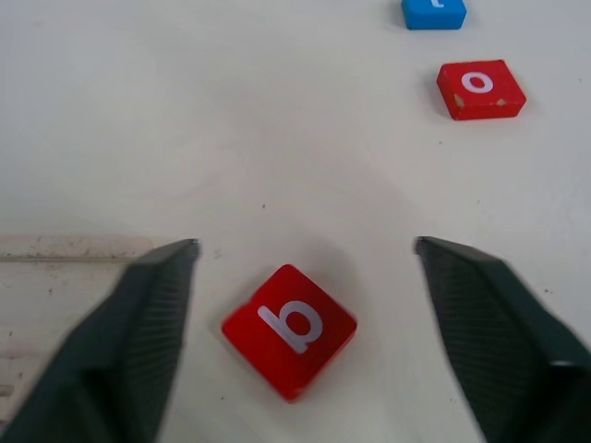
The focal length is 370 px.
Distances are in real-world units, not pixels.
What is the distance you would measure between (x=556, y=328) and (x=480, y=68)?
15.6cm

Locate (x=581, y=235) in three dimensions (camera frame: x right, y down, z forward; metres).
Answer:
(0.115, 0.006, 0.142)

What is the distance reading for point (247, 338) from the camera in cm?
11.6

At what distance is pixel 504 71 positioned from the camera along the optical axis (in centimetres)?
17.5

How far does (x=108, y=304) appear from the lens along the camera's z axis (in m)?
0.07

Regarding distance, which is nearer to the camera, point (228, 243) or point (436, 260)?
point (436, 260)

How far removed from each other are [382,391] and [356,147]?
101mm

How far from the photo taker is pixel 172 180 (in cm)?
15.8

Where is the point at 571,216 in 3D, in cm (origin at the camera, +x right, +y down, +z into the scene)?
(11.4, -0.2, 14.7)

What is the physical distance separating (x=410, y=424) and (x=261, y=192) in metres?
0.10

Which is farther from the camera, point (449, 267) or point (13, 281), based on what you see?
point (13, 281)

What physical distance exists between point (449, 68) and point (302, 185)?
98mm

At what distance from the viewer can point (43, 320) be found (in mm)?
127

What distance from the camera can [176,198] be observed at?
153 mm

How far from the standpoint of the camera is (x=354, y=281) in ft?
0.43

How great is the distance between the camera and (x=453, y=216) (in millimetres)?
146

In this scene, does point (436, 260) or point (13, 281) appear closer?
point (436, 260)

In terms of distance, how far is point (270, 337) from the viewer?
116 mm

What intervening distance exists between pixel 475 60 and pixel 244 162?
136 mm

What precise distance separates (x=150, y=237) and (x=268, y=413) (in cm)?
7.8

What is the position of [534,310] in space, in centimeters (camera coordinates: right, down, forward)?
(4.3, 1.6, 6.4)
